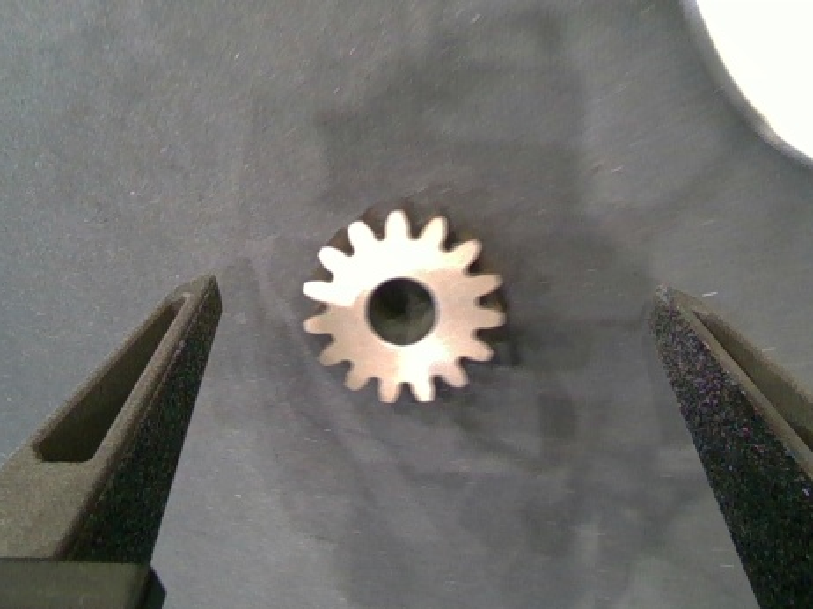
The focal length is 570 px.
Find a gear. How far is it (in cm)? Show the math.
Pixel: (400, 273)
Opposite edges: (399, 211), (407, 382)
Span in the image = √((407 − 399)² + (382 − 211)²) = 171 px
Actual span ≈ 3.9 cm
Distance from the camera = focal length × actual span / span in the image = 570 × 3.9 / 171 = 13.0 cm
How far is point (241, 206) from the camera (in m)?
0.140
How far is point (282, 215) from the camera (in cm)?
14.0
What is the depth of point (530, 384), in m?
0.151
